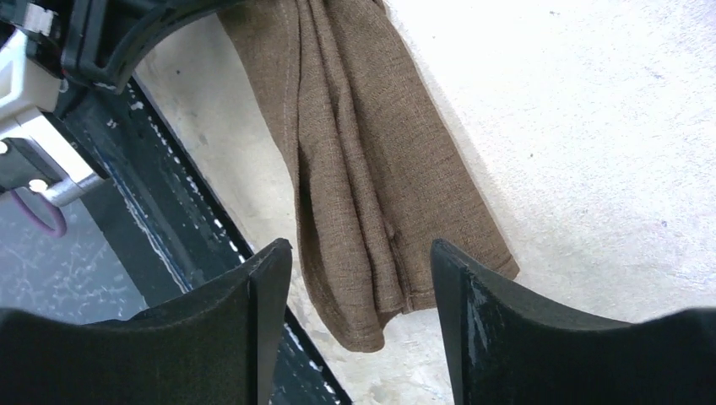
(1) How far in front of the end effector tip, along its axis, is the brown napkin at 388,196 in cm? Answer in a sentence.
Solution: It's 6 cm.
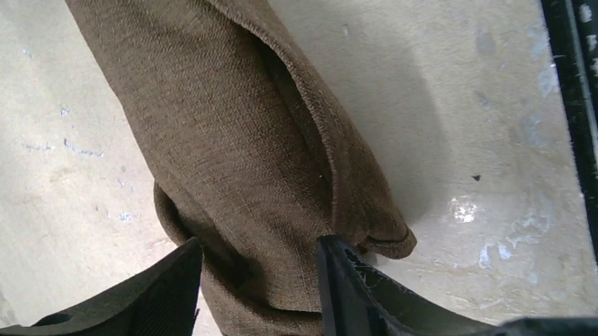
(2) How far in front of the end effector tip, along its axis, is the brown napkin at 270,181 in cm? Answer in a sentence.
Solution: It's 2 cm.
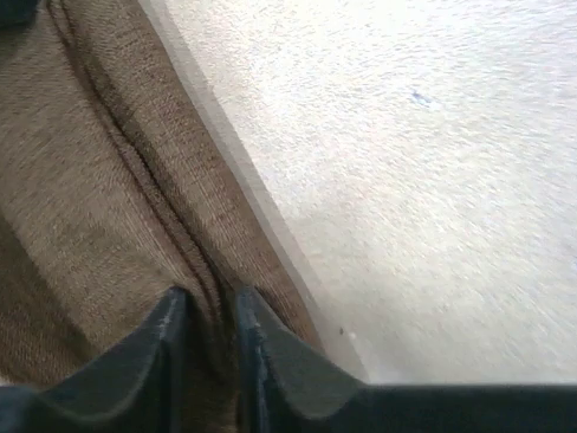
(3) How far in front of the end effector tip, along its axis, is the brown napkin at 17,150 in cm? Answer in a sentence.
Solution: It's 5 cm.
